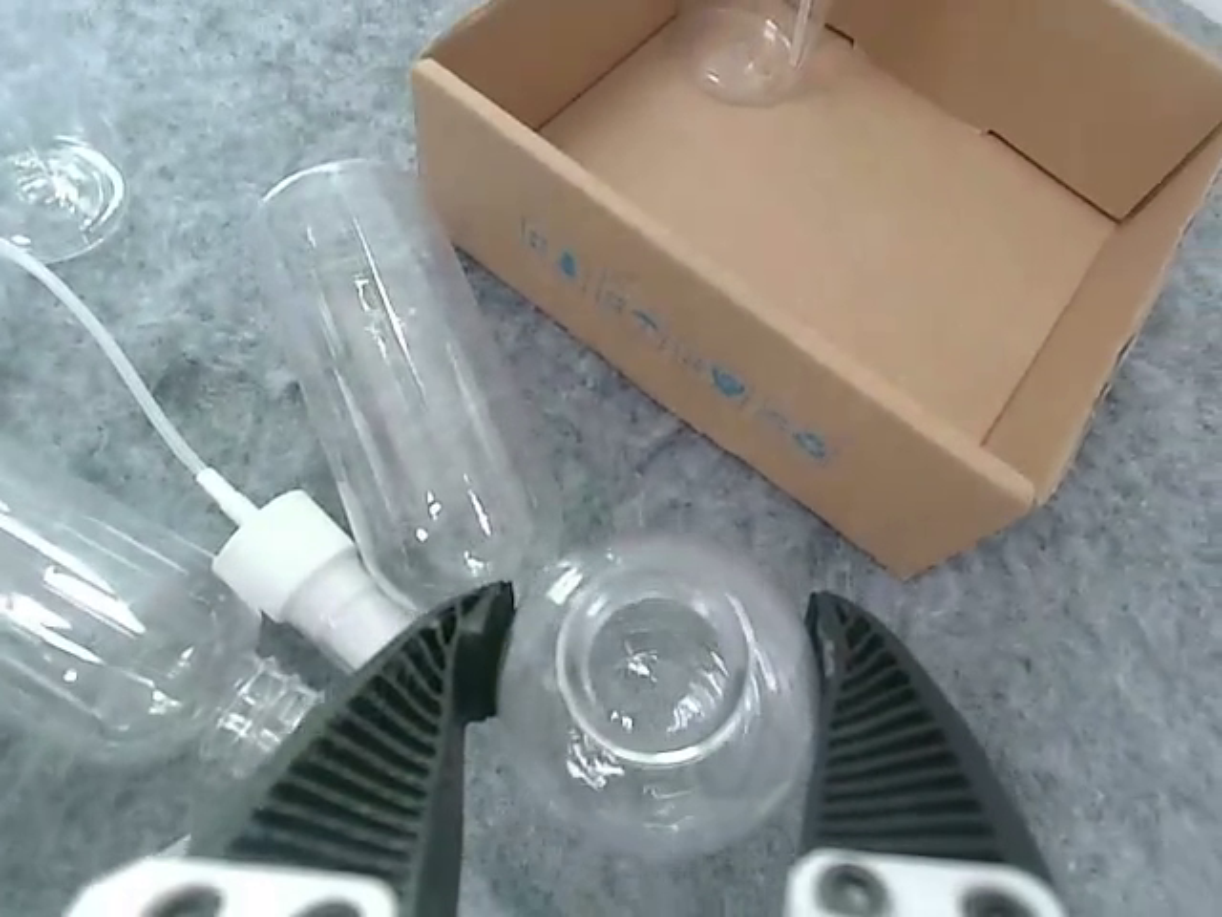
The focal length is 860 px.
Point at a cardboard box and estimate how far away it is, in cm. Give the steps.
Location: (764, 409)
Edges: (512, 288), (1158, 288)
Apparent size = 1158 - 512 = 646 px
Physical size ~ 15.4 cm
Depth = focal length * physical size / apparent size = 860 * 15.4 / 646 = 20.5 cm
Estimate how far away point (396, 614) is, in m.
0.182
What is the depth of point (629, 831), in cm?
11.4
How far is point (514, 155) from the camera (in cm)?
18.0
